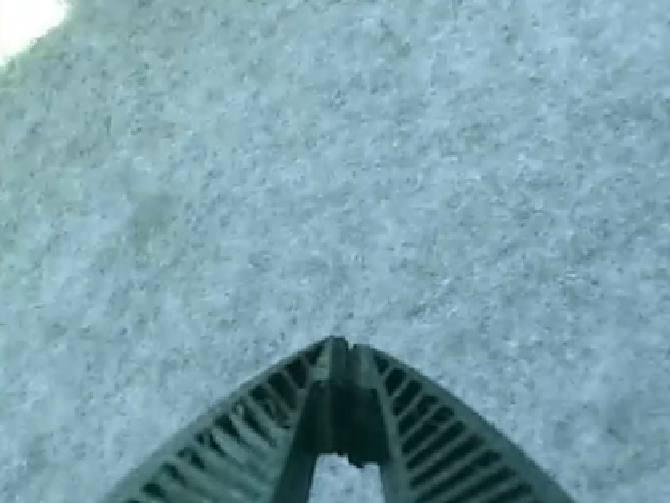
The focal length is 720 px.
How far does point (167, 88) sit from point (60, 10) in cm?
7.0

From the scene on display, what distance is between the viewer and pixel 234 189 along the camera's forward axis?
0.213 m

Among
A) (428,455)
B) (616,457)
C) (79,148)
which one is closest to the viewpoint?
(428,455)

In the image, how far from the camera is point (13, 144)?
25.4cm

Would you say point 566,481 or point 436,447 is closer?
point 436,447

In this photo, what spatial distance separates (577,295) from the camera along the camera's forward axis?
16.4cm

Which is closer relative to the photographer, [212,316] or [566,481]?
[566,481]

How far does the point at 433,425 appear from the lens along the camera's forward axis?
103 millimetres

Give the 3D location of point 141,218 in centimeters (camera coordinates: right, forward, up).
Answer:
(-5.7, 22.1, 1.0)

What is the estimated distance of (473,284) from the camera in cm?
17.4

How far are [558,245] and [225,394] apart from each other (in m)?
0.091

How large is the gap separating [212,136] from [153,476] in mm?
144

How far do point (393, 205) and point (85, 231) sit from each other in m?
0.098

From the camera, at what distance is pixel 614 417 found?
153 mm

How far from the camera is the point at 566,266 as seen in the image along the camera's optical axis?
0.551ft

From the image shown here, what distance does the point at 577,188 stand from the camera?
173 millimetres

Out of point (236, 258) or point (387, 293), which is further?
point (236, 258)

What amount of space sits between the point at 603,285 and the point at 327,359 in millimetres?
77

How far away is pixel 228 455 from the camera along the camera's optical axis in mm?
99

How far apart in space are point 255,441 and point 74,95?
0.188 metres

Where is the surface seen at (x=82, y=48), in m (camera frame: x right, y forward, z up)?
(-0.089, 0.261, 0.072)

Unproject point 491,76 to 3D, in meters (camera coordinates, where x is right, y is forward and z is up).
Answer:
(0.043, 0.195, 0.048)

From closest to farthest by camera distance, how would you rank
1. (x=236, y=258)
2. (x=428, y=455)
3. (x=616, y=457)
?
(x=428, y=455)
(x=616, y=457)
(x=236, y=258)
